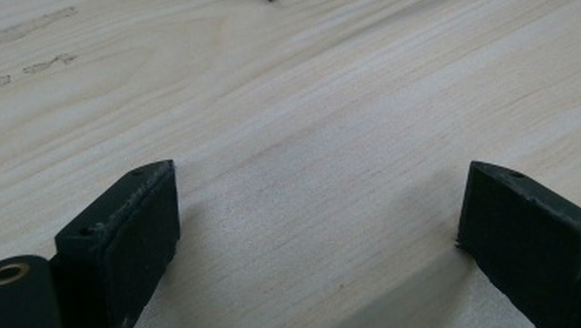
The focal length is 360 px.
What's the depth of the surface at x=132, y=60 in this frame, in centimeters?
About 14.1cm.

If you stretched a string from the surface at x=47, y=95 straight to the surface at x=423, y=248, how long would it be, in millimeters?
About 143mm.

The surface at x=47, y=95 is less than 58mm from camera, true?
Nope.

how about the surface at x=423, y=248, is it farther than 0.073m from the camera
Yep.

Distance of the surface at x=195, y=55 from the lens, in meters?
About 0.142m.

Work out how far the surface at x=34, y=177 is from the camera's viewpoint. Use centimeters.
About 10.4cm.

